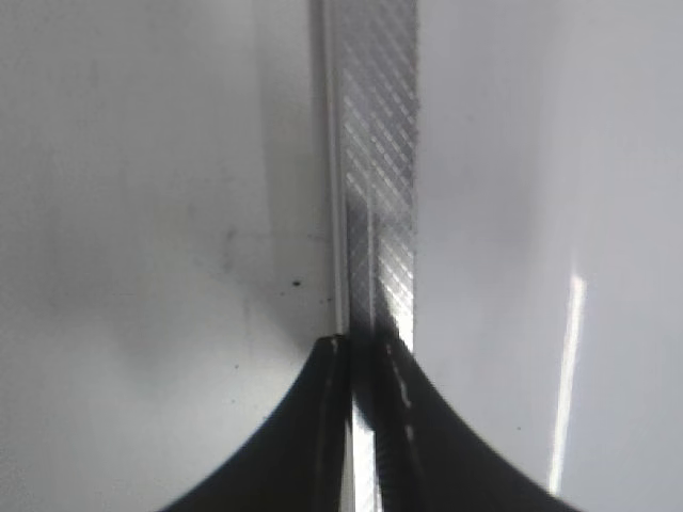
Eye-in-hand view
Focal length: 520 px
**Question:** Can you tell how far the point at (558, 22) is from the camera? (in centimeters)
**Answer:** 11.3

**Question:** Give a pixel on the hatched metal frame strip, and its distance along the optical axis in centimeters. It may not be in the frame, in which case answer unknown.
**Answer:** (379, 160), 10.5 centimetres

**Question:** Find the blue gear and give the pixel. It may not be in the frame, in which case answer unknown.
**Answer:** unknown

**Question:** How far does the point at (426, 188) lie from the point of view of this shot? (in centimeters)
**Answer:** 12.0

